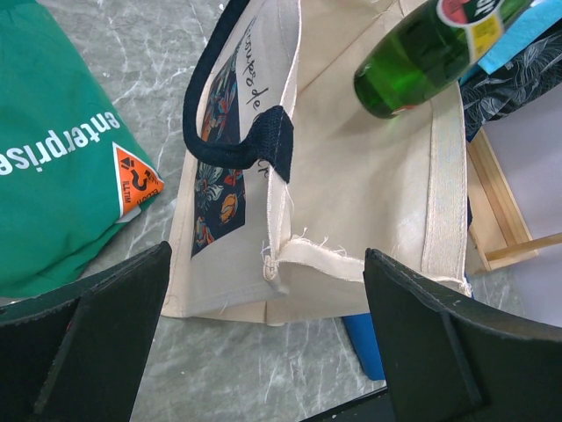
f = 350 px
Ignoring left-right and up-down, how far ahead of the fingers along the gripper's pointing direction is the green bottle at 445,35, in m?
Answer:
0.181
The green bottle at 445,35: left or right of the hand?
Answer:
right
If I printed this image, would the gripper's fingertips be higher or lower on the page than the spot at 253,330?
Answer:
higher
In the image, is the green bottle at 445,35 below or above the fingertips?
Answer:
above
